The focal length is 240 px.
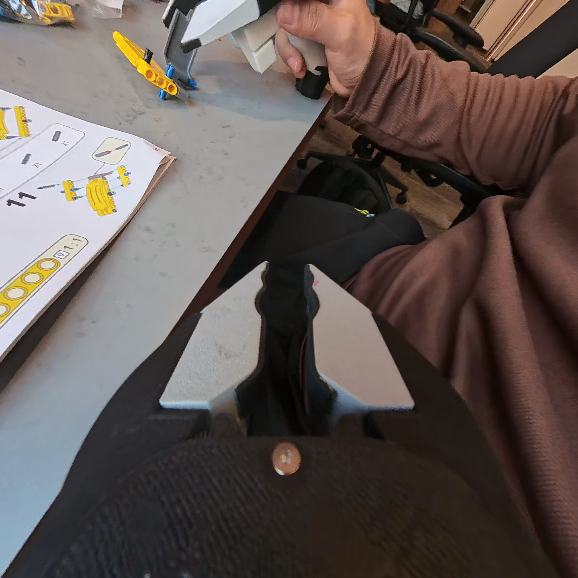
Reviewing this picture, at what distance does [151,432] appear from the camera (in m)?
0.058

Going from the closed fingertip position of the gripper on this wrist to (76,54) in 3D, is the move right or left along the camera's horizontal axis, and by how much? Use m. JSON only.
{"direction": "left", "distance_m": 0.167}

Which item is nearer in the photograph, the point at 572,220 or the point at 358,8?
the point at 572,220

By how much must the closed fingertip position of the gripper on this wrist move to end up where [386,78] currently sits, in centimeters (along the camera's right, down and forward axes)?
(10.3, -20.7, 10.3)

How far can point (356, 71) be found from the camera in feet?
0.809

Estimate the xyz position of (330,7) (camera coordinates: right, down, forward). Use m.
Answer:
(0.034, -0.233, 0.201)

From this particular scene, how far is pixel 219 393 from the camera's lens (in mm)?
66

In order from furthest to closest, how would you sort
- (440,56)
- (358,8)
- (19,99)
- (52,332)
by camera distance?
(440,56) > (358,8) > (19,99) > (52,332)

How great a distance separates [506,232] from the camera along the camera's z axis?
18.1 cm

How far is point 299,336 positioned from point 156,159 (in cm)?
18.8

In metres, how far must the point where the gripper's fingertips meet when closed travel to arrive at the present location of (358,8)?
0.244

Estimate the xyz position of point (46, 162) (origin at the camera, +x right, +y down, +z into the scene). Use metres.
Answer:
(-0.136, -0.071, 0.135)

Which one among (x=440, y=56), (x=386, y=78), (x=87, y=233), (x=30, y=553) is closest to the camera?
(x=30, y=553)

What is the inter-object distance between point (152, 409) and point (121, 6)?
361mm

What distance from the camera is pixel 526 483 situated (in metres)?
0.109

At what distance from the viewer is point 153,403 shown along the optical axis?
0.064m

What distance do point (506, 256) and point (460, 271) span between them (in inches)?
1.08

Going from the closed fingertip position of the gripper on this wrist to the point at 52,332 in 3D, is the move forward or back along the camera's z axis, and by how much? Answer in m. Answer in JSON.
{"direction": "back", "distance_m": 0.051}

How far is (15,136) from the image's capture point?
0.138 m

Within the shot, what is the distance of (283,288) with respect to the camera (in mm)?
274

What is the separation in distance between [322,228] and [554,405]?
25.1 centimetres

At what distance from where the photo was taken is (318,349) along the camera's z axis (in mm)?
79

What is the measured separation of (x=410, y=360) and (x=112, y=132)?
0.216 m

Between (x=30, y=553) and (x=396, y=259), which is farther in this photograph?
(x=396, y=259)

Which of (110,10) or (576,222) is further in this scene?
(110,10)

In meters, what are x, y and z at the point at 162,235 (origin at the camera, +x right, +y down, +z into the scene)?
(-0.073, -0.031, 0.139)

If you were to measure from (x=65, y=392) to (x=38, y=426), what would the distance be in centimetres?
1.2
